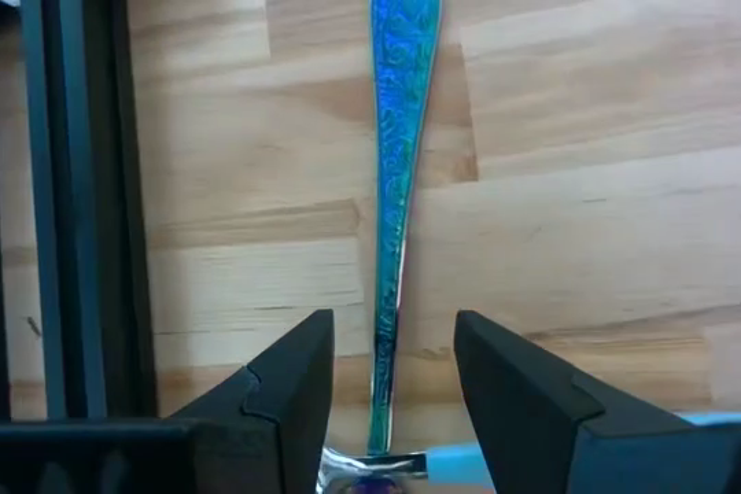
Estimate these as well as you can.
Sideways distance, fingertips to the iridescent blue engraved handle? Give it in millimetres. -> 2 to the right
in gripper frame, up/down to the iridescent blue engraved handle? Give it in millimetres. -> 73 up
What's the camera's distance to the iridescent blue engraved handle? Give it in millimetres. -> 123
